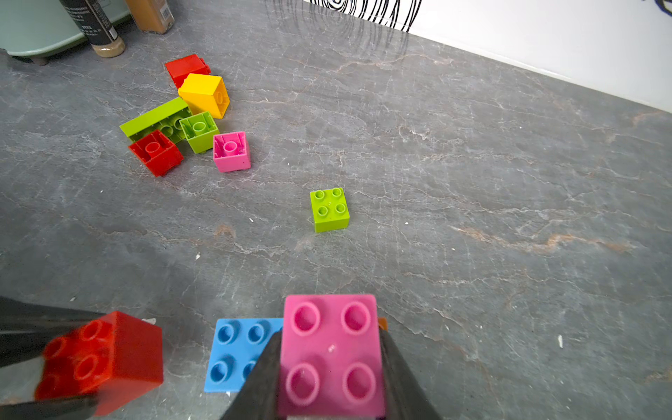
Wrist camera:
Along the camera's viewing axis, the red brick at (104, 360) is 11 centimeters out.
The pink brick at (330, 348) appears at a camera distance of 7 centimeters.
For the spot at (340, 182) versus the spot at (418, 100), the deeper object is the spot at (418, 100).
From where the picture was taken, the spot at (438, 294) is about 20 centimeters away.
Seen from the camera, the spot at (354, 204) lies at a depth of 24 centimeters.
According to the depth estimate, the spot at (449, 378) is 17 centimeters from the camera.
